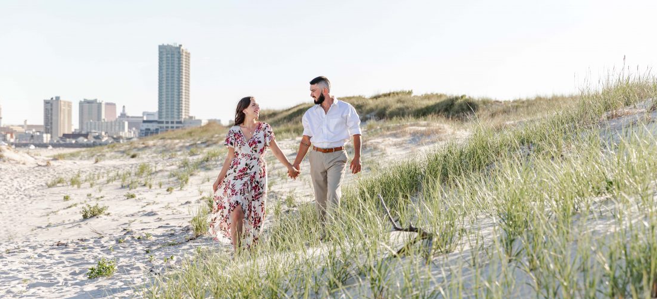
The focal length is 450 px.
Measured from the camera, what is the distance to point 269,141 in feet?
17.5

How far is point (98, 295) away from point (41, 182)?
13622 mm

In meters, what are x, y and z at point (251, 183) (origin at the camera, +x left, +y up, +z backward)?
(0.90, -0.39, -5.27)

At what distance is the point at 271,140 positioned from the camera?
211 inches

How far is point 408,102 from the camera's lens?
28953mm

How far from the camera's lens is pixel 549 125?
659 centimetres

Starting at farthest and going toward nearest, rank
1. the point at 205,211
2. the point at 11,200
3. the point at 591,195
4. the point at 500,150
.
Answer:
the point at 11,200 → the point at 205,211 → the point at 500,150 → the point at 591,195

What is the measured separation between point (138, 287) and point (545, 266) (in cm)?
406

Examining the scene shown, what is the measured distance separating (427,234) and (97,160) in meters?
23.2

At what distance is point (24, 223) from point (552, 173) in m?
9.81

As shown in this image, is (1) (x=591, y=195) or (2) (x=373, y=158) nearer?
(1) (x=591, y=195)

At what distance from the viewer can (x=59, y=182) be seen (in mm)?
14852

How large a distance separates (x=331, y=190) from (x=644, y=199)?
10.1 ft

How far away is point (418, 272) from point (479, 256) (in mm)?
554

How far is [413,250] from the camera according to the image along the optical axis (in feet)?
9.39

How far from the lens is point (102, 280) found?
524cm

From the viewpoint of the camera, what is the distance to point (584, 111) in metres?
7.10

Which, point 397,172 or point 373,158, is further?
point 373,158

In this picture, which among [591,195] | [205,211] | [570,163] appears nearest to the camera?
[591,195]

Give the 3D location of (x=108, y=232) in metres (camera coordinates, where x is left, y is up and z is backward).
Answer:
(3.72, -1.41, -7.67)

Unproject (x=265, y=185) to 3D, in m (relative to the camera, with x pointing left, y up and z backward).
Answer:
(0.76, -0.44, -5.48)

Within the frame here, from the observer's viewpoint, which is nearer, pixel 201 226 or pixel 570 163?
pixel 570 163

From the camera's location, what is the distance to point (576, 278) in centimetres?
217
